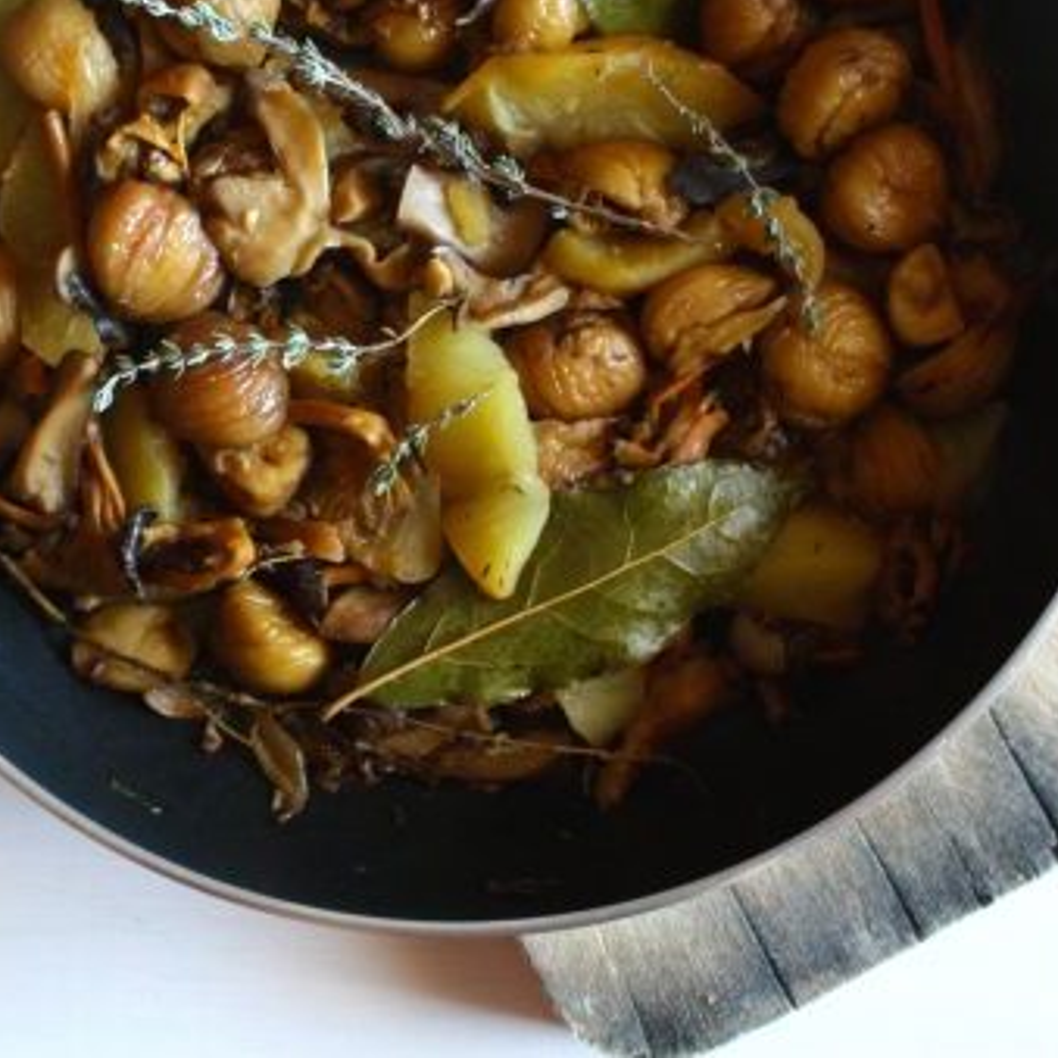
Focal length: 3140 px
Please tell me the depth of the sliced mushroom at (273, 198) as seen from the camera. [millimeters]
The camera is 543 mm from the sliced mushroom at (273, 198).

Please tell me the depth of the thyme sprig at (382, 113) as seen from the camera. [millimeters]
The camera is 535 mm from the thyme sprig at (382, 113).

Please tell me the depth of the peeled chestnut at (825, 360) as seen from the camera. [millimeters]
The camera is 542 mm from the peeled chestnut at (825, 360).

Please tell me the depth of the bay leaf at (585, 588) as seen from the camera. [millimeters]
The camera is 545 mm from the bay leaf at (585, 588).

